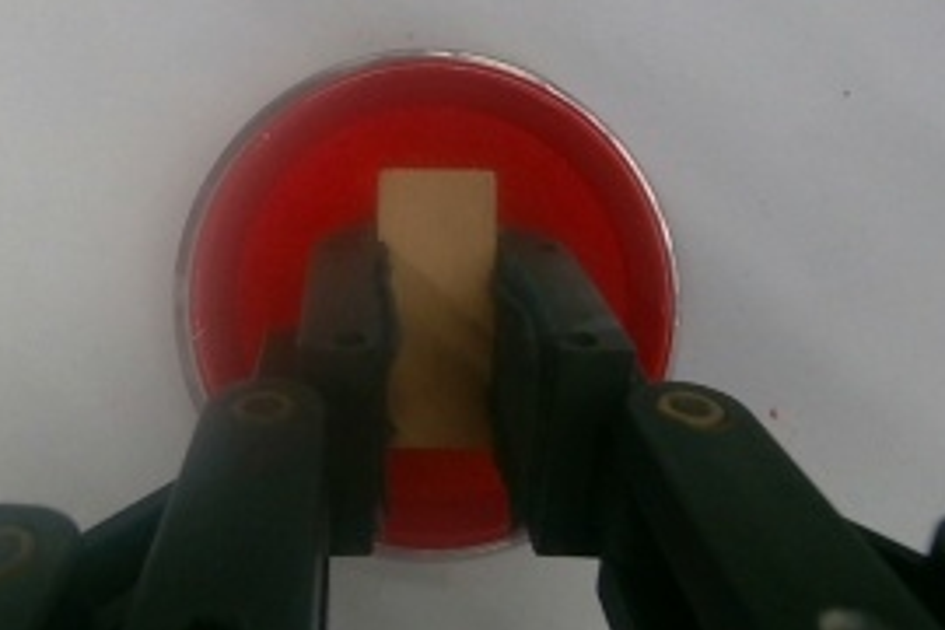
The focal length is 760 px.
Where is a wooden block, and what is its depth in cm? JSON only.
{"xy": [435, 204], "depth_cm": 9.7}
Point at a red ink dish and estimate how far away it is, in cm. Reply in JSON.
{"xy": [400, 110], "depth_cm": 12.1}
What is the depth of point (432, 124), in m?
0.122
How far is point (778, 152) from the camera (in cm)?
14.1
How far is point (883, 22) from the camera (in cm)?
14.5
